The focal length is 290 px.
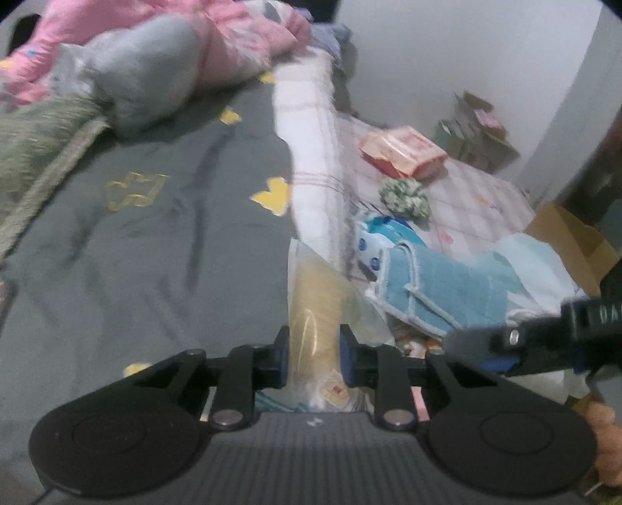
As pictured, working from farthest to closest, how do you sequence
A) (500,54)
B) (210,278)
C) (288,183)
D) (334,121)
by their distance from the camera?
(500,54)
(334,121)
(288,183)
(210,278)

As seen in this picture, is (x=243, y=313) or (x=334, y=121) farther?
(x=334, y=121)

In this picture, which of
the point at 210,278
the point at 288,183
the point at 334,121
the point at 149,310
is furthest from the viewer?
the point at 334,121

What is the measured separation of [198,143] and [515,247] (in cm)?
43.8

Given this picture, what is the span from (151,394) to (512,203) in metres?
0.764

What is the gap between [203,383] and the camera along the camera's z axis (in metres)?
0.084

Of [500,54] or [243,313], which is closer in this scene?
[243,313]

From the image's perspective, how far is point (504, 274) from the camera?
0.298 m

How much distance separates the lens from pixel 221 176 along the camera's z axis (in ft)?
1.010

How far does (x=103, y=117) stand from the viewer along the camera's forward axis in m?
0.310

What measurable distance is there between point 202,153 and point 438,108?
193.7 cm

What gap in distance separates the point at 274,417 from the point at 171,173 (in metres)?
0.319

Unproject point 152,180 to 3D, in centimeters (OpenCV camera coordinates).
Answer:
(-19.0, -9.9, 28.8)

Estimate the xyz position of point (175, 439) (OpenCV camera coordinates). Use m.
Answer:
(-0.029, 0.037, 0.048)

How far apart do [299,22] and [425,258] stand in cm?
99.3

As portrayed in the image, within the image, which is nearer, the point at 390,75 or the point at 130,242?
the point at 130,242

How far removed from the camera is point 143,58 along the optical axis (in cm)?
26.8

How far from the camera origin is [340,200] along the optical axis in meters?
0.318

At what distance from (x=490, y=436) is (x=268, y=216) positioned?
0.825 ft

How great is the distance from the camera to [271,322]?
0.194m

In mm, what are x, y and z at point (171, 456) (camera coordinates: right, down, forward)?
(-28, 38, 42)

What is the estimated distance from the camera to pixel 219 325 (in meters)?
0.185

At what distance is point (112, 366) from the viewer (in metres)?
0.148
